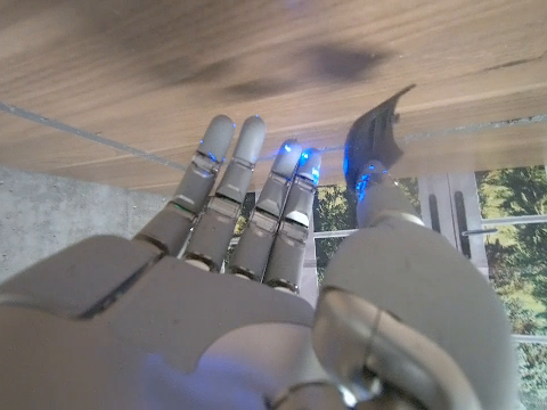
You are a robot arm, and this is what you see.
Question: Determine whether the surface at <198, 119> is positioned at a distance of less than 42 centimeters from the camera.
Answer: yep

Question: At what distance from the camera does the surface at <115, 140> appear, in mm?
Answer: Roughly 298 millimeters from the viewpoint.

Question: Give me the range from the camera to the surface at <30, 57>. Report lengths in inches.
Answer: Roughly 6.4 inches from the viewpoint.

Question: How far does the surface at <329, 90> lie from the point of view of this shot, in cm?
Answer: 20.2 centimeters.

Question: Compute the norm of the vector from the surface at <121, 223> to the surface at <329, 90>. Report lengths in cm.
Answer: Just about 53.1 centimeters.

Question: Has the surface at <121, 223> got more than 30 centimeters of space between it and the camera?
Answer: yep

